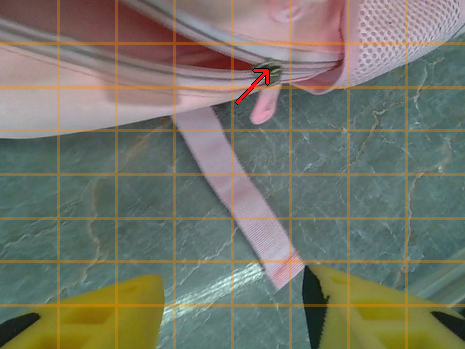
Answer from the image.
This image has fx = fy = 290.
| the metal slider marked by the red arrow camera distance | 0.13 m |
